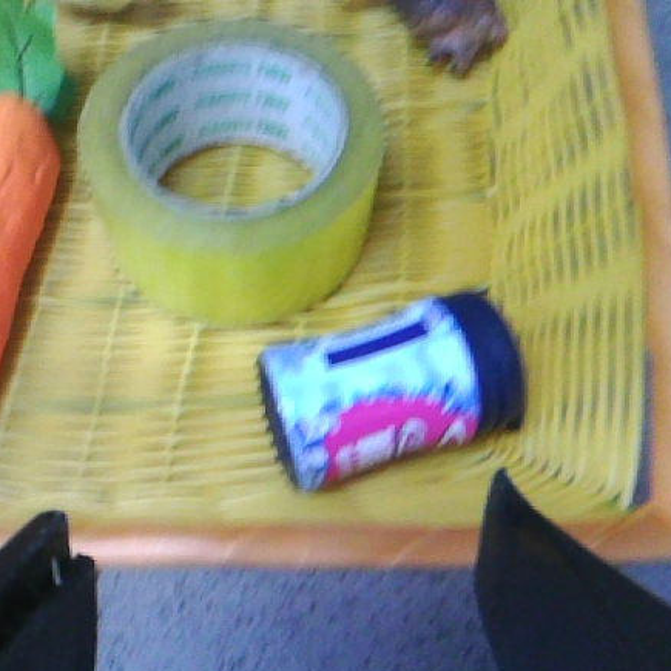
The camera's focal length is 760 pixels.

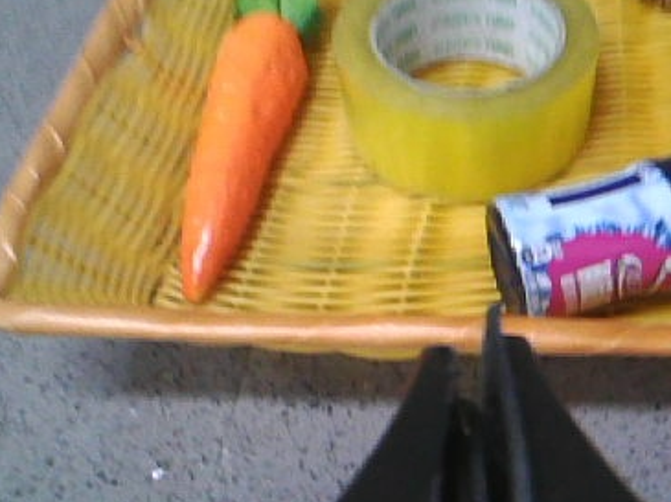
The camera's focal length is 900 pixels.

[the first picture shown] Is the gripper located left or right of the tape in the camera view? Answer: right
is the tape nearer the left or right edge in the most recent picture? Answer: right
